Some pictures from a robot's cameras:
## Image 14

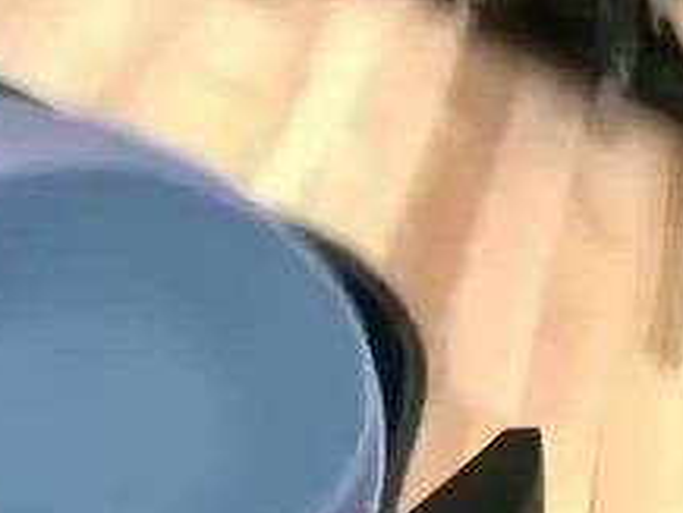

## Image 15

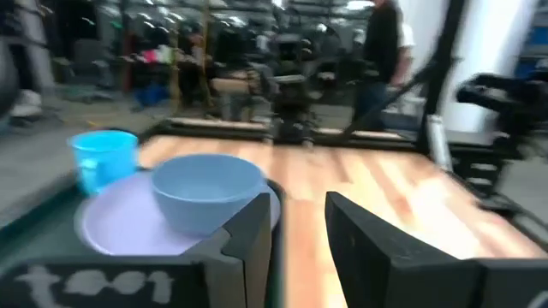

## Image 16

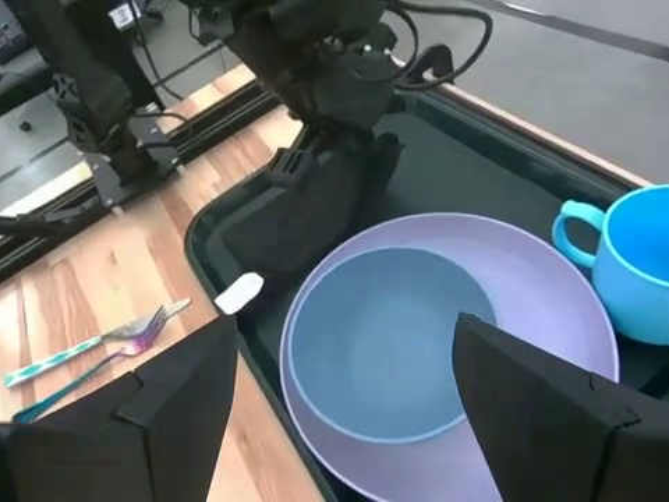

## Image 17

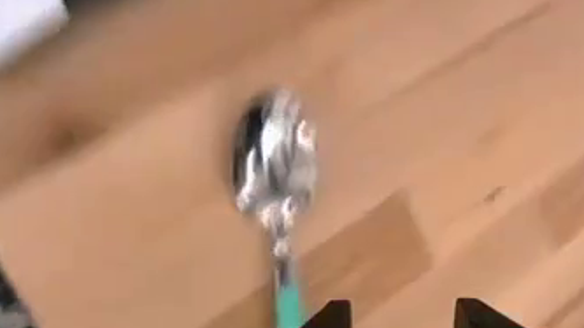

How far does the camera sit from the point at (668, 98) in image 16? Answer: roughly 174.1cm
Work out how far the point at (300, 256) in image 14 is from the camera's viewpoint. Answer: roughly 37.9cm
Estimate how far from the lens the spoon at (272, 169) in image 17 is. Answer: roughly 25.3cm
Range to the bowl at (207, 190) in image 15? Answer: roughly 42.8cm
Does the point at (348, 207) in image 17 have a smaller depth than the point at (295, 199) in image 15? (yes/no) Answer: yes
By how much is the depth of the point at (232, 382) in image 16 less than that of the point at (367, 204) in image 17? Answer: 18.0cm
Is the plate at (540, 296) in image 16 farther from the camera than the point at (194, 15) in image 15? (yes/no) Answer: no
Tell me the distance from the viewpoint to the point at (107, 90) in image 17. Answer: roughly 23.5cm
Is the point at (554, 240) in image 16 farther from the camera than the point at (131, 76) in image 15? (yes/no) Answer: no
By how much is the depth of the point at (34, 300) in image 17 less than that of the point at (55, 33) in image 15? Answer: 345.2cm
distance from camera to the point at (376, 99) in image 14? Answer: roughly 56.9cm
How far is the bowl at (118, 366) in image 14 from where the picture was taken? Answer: roughly 39.5cm
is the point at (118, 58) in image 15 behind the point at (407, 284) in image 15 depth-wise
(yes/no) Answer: yes
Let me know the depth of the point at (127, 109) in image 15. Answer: roughly 395.8cm
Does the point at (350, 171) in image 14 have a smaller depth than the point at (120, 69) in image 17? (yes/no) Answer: no
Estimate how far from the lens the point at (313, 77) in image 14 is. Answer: roughly 56.1cm
